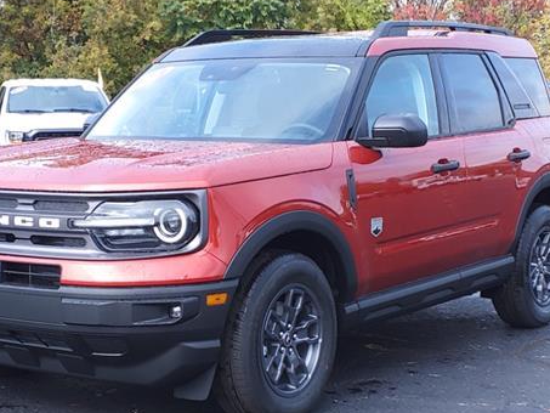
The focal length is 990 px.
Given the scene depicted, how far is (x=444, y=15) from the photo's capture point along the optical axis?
1210 inches

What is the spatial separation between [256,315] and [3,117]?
1181 centimetres

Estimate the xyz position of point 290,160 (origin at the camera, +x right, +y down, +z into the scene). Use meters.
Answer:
(0.07, -0.21, 4.65)

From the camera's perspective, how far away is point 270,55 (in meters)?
5.56

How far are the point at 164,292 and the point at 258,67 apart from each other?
1.86m

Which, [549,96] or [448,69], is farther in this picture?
[549,96]

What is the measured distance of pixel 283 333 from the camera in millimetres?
4614

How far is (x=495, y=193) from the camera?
237 inches

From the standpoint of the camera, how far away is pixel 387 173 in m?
5.13

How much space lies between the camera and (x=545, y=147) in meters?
6.59

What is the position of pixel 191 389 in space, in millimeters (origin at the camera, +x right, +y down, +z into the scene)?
(-370, 808, 4353)

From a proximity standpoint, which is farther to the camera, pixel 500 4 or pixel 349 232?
pixel 500 4

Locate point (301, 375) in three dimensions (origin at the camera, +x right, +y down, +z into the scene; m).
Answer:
(0.13, 0.81, 4.73)

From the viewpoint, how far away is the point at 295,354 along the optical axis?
4684mm

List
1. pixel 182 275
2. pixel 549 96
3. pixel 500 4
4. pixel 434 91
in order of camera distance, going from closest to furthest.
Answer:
pixel 182 275 < pixel 434 91 < pixel 549 96 < pixel 500 4

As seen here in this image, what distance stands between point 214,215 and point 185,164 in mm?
294

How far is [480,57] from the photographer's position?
635 centimetres

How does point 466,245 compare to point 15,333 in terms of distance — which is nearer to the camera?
point 15,333

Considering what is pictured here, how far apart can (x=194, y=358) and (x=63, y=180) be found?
942mm

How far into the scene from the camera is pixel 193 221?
415cm

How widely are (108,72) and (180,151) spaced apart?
2470 cm

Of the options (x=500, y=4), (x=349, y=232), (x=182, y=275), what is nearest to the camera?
(x=182, y=275)

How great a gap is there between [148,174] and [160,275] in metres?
0.44
